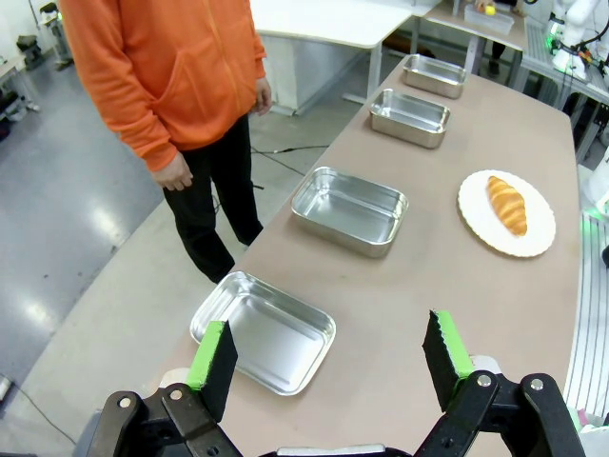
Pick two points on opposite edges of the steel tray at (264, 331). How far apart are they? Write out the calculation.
Actual size ≈ 18.7 cm
Edge pixels: (207, 297), (320, 365)
Apparent size = √((320 - 207)² + (365 - 297)²) = 132 px
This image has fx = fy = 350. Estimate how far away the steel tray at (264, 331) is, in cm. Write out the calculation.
Distance = focal length × actual size / apparent size = 350 × 18.7 / 132 = 49.6 cm
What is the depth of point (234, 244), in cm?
168.9
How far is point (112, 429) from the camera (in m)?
0.07
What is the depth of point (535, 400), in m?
0.08
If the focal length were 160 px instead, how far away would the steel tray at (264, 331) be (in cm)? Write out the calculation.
Distance = focal length × actual size / apparent size = 160 × 18.7 / 132 = 22.7 cm
